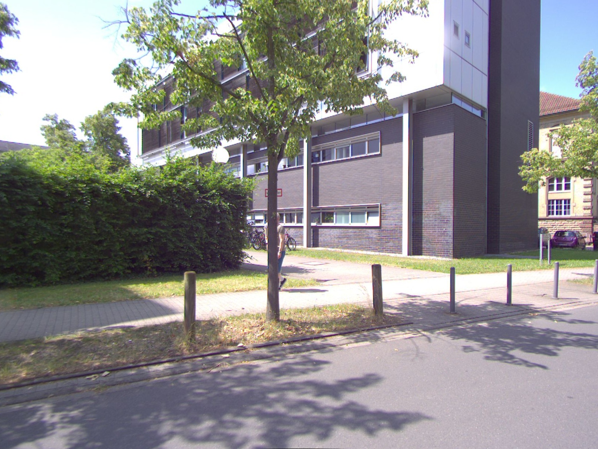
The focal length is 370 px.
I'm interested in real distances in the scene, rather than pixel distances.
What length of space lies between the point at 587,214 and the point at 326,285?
3815 cm

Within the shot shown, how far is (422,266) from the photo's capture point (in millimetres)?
12427

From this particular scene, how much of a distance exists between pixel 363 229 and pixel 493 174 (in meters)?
8.36

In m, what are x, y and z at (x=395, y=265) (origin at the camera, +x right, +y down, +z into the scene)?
(3.37, 1.37, 12.80)

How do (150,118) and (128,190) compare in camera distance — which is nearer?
(150,118)

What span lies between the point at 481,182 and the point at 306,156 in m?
10.7

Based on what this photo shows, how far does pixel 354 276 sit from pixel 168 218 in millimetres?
5456

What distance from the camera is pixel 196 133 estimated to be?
5326 mm

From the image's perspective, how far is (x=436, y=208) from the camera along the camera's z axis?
57.9 feet

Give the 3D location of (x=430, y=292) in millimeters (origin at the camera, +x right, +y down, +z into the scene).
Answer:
(2940, 1448, 8152)

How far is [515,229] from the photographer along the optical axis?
23.4 m

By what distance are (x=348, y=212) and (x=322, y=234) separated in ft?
7.72

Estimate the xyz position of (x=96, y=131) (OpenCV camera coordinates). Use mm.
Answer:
(-28483, -12525, 52342)

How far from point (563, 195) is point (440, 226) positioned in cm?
2804

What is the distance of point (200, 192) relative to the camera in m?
11.2

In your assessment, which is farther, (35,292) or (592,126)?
(592,126)

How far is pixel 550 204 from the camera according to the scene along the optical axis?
1663 inches

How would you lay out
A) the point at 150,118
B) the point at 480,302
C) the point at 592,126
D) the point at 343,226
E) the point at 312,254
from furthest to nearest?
the point at 343,226 → the point at 312,254 → the point at 592,126 → the point at 480,302 → the point at 150,118

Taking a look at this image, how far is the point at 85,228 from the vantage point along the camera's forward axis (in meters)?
9.25

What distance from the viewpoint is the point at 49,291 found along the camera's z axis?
7.34 metres

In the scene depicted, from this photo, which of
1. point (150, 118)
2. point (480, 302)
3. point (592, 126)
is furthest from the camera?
point (592, 126)

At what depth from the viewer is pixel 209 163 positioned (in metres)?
12.2

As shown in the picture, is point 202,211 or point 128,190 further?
point 202,211
